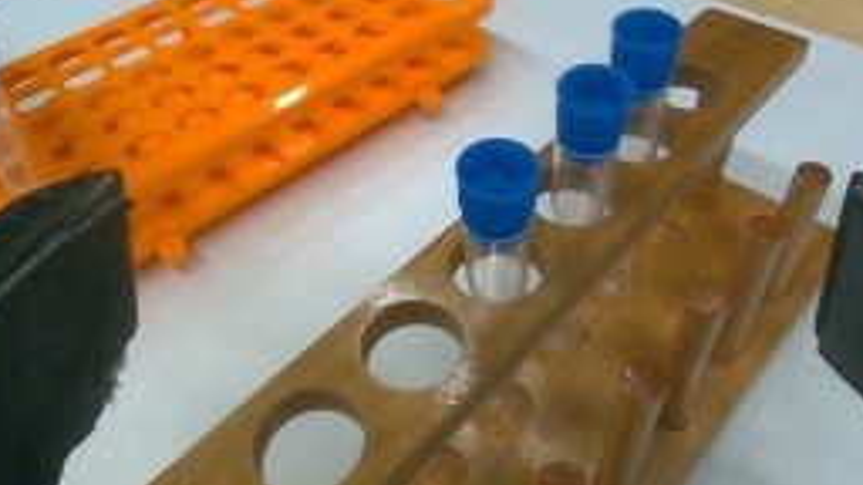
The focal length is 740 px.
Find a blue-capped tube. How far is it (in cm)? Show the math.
Pixel: (497, 166)
Endpoints: (463, 220), (530, 220)
Span in the image = 530 − 463 = 67 px
Real span ≈ 1.3 cm
Distance = focal length × real span / span in the image = 740 × 1.3 / 67 = 14.4 cm
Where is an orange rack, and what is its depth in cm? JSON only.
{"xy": [203, 92], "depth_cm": 30.6}
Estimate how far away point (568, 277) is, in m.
0.171
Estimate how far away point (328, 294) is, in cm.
28.1
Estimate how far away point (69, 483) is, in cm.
23.4
